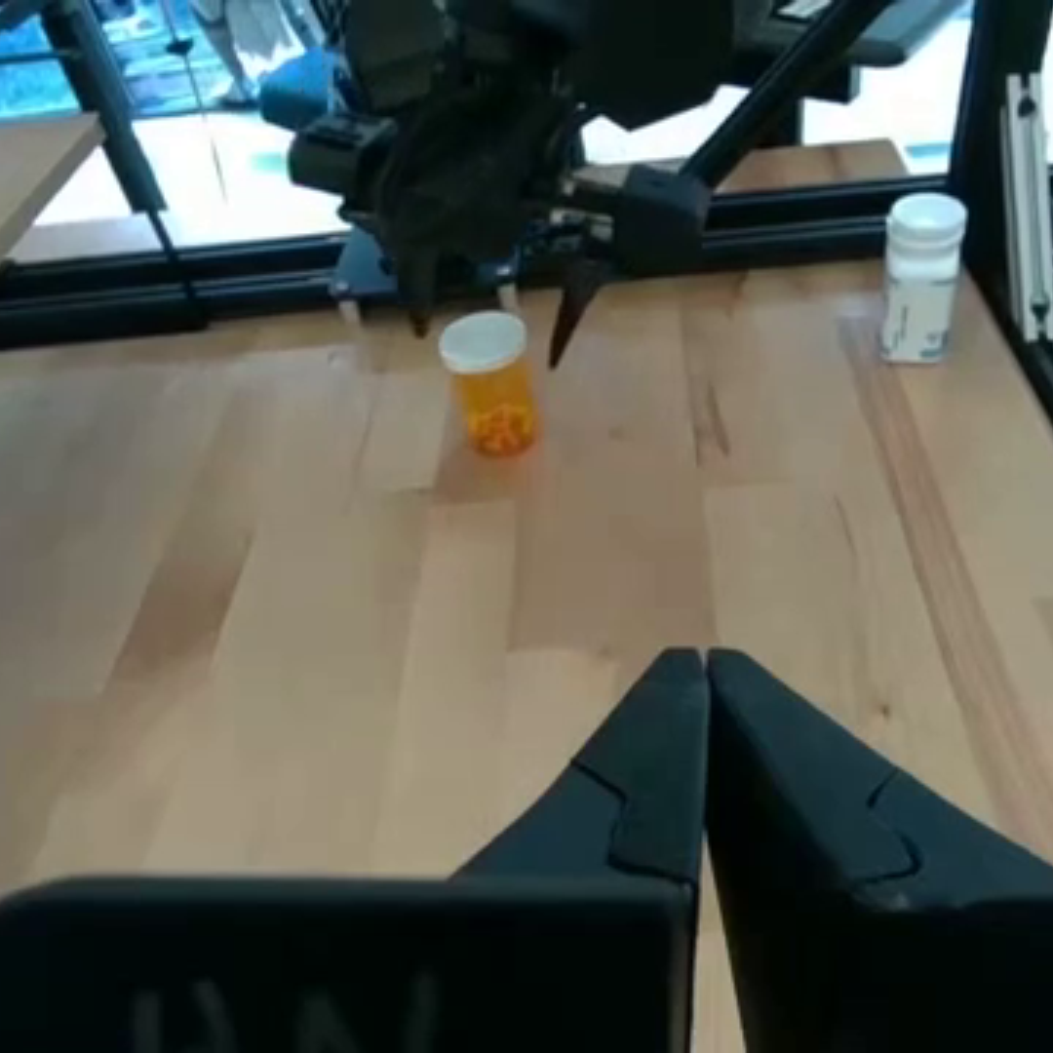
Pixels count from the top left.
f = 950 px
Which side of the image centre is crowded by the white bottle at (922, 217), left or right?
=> Right.
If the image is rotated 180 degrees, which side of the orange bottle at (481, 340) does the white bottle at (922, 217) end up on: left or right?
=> Left.
